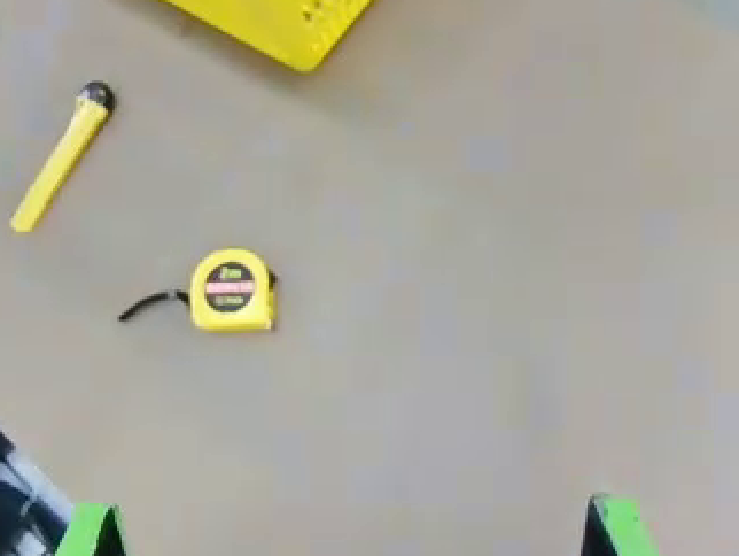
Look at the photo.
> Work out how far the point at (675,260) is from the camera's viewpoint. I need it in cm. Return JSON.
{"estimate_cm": 55.8}
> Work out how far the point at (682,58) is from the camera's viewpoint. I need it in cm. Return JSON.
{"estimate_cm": 60.2}
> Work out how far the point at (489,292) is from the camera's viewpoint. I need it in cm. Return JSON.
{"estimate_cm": 57.6}
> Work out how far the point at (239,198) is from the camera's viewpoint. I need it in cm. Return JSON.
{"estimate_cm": 63.2}
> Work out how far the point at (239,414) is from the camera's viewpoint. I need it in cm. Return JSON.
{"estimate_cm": 58.1}
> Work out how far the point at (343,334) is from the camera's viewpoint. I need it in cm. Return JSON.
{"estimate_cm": 58.5}
